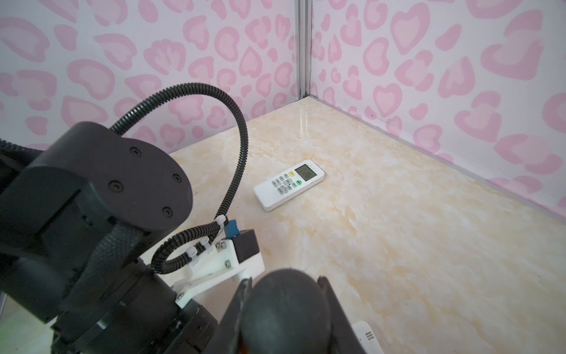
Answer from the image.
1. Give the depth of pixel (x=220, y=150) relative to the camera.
18.8 inches
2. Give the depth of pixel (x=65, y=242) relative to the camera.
3.7 inches
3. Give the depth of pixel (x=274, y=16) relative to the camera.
21.1 inches
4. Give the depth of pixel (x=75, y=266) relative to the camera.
3.9 inches
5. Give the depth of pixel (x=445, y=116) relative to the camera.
15.3 inches
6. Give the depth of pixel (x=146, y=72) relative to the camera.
17.7 inches
